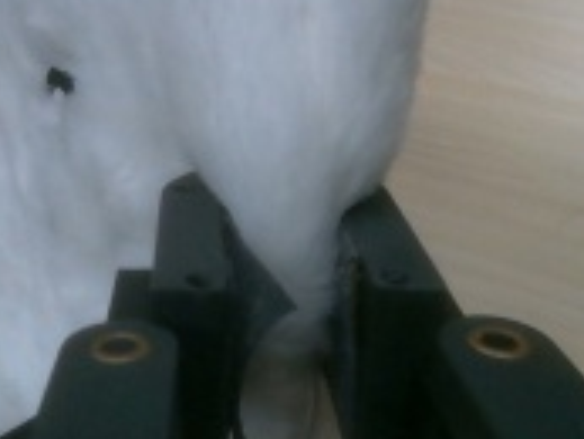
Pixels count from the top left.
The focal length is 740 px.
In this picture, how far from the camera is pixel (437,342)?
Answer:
7.5 cm.
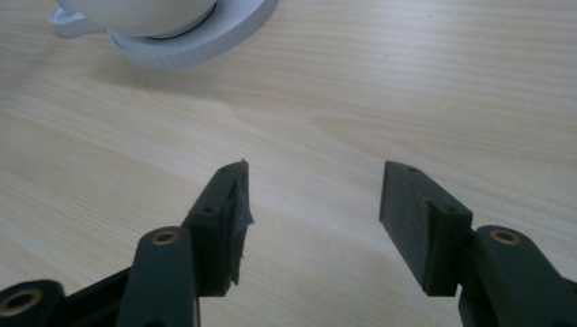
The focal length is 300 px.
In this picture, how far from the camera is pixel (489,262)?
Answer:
6.1 cm.
